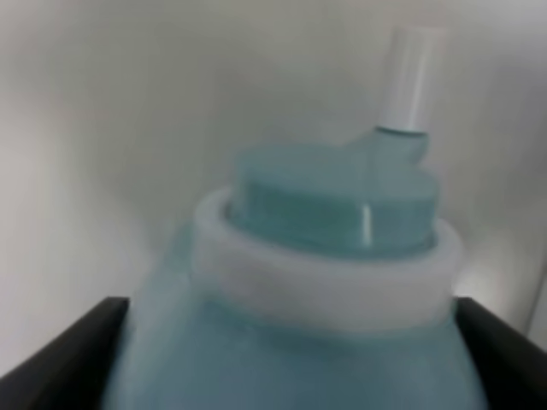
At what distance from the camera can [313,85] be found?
13.1 cm

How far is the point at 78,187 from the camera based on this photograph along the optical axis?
0.145 m

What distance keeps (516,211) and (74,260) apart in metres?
0.120

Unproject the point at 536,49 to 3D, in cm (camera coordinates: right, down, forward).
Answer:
(6.2, -3.7, 12.2)

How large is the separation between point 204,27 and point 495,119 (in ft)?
0.247

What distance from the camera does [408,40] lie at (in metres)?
0.126

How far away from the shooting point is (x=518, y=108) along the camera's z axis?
0.125m

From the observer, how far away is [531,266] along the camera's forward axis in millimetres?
131

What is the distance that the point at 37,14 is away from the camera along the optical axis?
5.39 inches

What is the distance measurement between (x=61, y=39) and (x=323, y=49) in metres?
0.069

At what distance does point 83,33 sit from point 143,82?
0.78 inches

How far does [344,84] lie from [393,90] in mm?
12

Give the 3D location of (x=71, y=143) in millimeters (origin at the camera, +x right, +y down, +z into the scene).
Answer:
(-55, -18, 143)

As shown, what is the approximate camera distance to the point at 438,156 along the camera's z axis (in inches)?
5.09

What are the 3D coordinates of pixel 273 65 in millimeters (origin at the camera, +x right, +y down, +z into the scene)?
(0, -36, 131)

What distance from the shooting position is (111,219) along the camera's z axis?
145mm

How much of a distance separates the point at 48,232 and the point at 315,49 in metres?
0.090

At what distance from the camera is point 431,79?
127 millimetres
